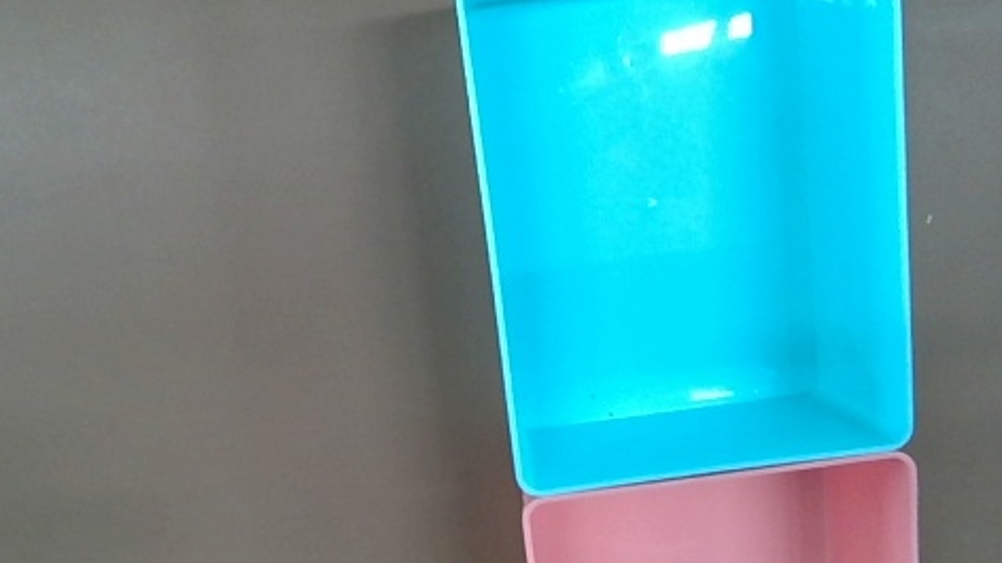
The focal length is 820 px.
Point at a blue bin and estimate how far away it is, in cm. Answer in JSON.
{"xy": [686, 77], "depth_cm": 53.8}
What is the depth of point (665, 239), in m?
0.560
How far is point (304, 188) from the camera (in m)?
0.555
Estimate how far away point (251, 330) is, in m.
0.573
